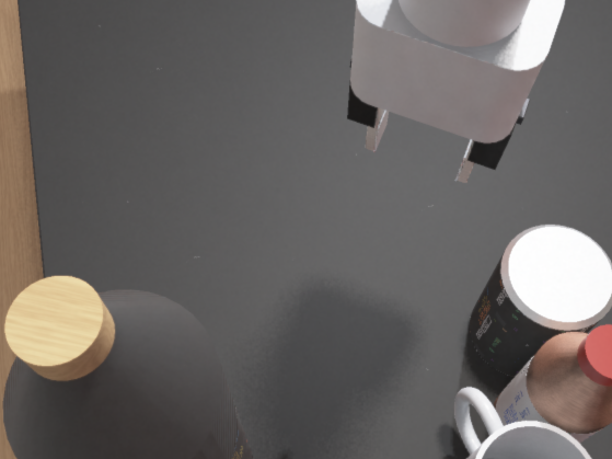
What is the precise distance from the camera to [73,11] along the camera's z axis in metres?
0.708

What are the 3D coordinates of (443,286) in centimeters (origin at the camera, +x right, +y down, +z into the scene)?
(10.9, 4.5, 57.3)

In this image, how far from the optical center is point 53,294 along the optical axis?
234 mm

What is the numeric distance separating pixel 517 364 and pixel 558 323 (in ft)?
0.255

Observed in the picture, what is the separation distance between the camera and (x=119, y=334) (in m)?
0.250

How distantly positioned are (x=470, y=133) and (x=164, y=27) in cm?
44.8

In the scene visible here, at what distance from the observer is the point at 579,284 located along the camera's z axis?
454 millimetres

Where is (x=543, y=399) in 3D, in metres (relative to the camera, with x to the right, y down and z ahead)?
(0.137, 0.098, 0.416)

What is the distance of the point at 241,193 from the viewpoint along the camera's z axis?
0.613 m

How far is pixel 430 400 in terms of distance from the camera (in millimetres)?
531

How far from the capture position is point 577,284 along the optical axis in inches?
17.88

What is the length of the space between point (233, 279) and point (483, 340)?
197 millimetres

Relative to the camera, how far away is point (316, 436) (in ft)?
1.702

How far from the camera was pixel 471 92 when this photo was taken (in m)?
0.304

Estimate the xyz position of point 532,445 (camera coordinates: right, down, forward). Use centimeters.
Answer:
(14.3, 13.6, 45.4)
